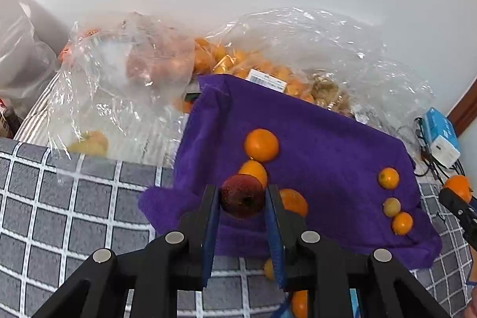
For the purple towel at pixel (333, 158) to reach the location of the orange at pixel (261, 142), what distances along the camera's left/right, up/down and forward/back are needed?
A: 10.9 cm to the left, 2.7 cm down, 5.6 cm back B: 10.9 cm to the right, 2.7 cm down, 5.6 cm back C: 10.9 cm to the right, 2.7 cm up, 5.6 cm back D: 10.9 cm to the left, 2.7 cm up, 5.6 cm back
D
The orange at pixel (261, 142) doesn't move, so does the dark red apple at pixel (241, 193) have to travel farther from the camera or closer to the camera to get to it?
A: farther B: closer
A
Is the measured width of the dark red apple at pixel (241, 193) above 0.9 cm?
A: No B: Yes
B
